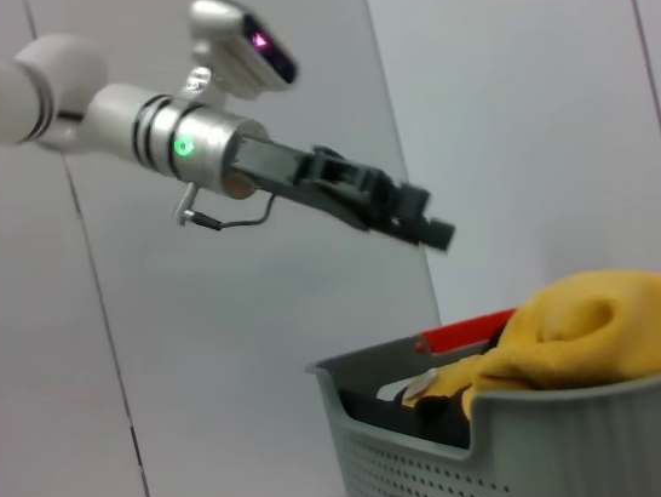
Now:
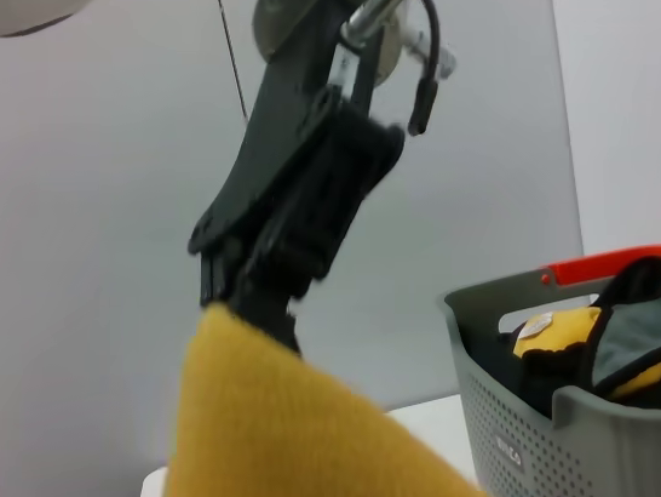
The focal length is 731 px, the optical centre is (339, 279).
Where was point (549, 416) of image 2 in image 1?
[464, 443]
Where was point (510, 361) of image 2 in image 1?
[402, 411]
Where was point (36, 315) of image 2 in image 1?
out of view
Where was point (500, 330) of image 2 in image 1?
[380, 398]
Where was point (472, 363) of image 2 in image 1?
[359, 424]
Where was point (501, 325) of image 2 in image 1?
[380, 395]
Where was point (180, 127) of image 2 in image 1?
out of view
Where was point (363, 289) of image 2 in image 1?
[218, 390]
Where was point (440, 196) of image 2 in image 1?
[296, 286]
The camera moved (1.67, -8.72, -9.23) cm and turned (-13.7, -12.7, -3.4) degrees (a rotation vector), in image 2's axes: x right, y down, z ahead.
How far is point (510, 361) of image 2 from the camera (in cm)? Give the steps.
Same point in image 1: (402, 411)
Lens distortion: small
With the camera's turn undone = (402, 411) rotated by (13.7, 12.7, 3.4) degrees = (567, 245)
Disparity in y = 245 − 361 = -116 px
Pixels from centre = 245 − 279 = -34 px
Depth = (focal length × move down − pixels from centre × move ahead) / disparity = (731 × (-8.72) − (-34) × (-9.23)) / (-116) = (-6374.32 − 313.82) / (-116) = -6688.14 / (-116) = 57.7 cm
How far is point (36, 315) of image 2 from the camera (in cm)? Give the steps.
Same point in image 1: out of view, so can't triangulate
Depth ≈ 84.5 cm
